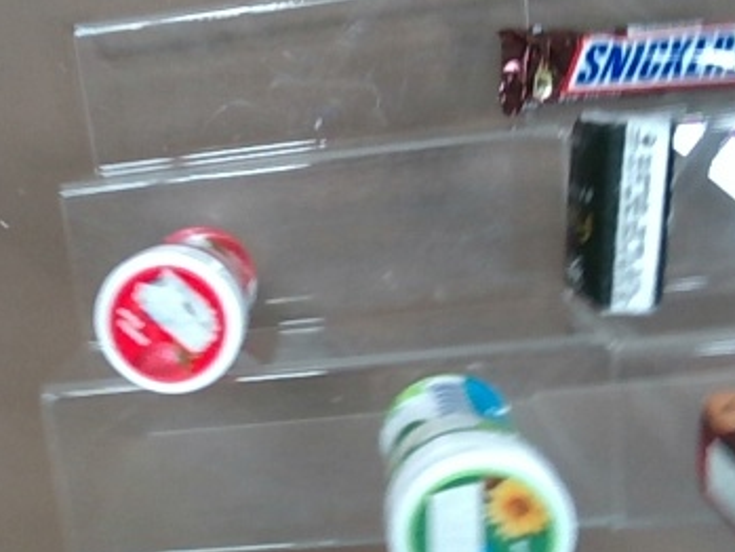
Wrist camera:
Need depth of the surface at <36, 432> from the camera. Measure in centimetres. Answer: 47.7 cm
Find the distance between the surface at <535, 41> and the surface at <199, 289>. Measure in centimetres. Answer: 22.0 cm
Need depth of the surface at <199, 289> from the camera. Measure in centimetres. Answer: 29.2 cm
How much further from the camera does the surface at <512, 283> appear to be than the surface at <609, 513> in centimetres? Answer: 12.8 cm
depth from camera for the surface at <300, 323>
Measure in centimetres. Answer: 46.8 cm
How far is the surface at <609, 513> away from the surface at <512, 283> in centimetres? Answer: 15.9 cm
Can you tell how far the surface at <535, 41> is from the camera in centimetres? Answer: 41.0 cm
